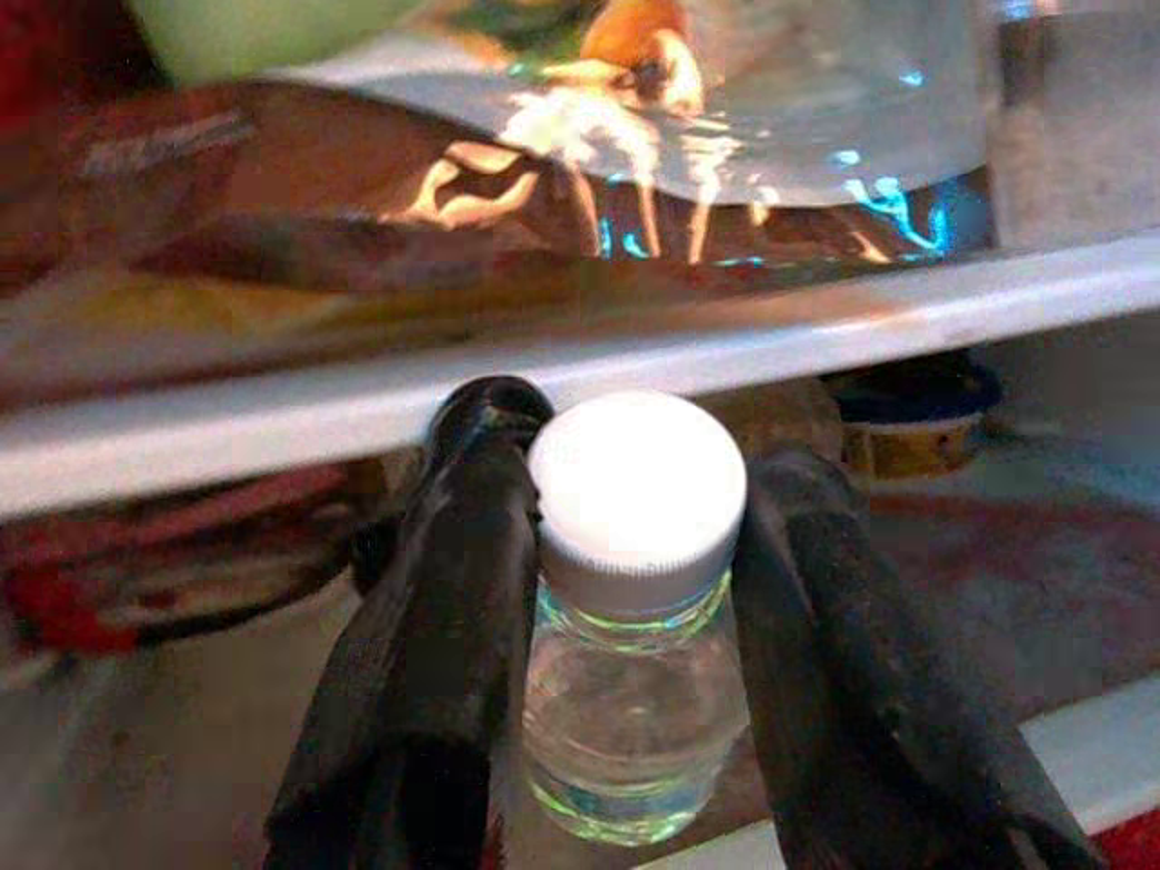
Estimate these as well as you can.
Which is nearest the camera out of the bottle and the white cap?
The white cap.
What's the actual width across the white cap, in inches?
~0.9 in.
